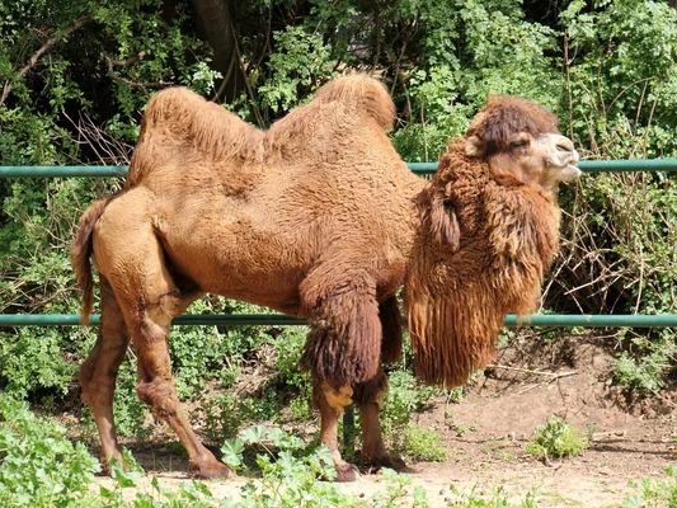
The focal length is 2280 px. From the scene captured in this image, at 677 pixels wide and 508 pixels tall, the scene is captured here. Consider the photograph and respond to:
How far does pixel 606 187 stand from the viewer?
628 inches

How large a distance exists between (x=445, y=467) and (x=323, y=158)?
2138mm

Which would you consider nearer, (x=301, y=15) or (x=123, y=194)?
(x=123, y=194)

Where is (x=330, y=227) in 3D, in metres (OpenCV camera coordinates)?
(-0.04, -0.12, 10.93)

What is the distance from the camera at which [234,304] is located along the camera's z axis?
1650 cm

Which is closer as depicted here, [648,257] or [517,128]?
[517,128]

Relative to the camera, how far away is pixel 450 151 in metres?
10.9

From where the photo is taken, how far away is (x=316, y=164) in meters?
11.3

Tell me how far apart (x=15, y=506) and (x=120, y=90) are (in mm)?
11396

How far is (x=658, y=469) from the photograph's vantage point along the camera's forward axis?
12364 mm

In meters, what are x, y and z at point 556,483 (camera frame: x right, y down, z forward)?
(1.10, 1.16, 11.47)

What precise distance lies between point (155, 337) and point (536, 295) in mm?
2013

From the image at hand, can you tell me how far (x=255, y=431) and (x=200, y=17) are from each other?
37.8ft

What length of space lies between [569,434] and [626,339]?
11.0ft

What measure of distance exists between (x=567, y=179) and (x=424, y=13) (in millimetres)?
8087

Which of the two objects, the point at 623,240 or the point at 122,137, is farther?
the point at 122,137

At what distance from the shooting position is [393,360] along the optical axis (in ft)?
38.9

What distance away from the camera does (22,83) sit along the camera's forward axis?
1894cm

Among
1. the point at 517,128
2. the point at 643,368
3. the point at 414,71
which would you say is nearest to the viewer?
the point at 517,128

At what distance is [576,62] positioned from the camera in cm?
1861

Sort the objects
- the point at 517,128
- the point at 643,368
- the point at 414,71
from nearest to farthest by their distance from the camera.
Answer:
the point at 517,128
the point at 643,368
the point at 414,71

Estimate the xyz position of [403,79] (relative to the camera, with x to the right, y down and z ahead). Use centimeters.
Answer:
(55, -149, 1944)

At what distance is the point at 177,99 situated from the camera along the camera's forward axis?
11861mm
